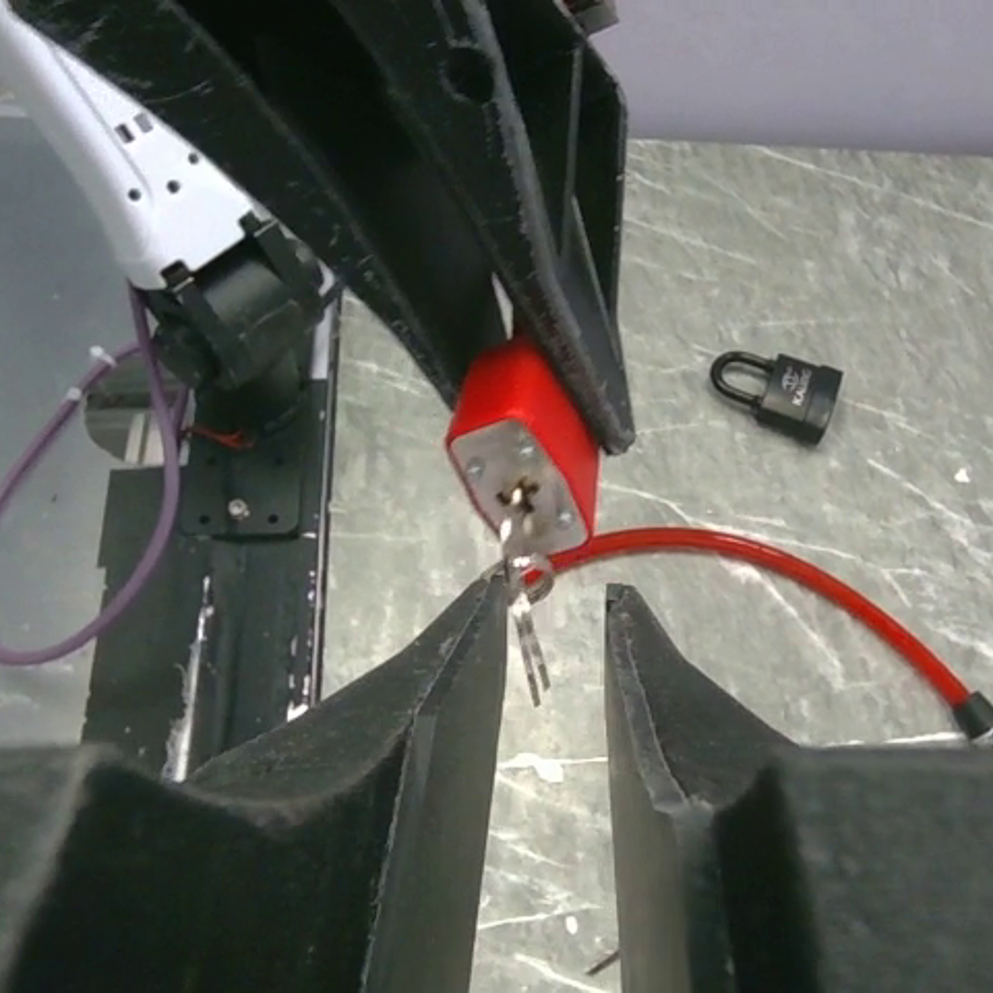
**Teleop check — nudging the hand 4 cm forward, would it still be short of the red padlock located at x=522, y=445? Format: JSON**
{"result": false}

